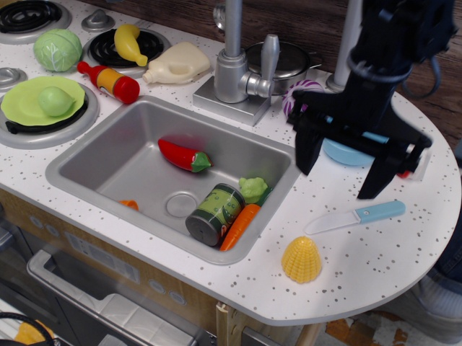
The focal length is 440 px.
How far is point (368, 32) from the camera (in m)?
0.264
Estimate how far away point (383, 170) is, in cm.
31.4
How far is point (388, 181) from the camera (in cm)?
31.9
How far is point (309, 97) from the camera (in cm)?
32.3
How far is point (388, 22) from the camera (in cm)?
25.0
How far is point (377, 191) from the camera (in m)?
0.330
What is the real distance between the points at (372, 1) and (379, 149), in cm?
10.3
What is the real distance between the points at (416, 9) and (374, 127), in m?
0.079
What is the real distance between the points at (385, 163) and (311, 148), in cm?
5.5
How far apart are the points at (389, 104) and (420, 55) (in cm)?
6.9
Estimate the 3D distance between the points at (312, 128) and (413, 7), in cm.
10.5
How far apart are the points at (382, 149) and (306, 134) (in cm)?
5.5
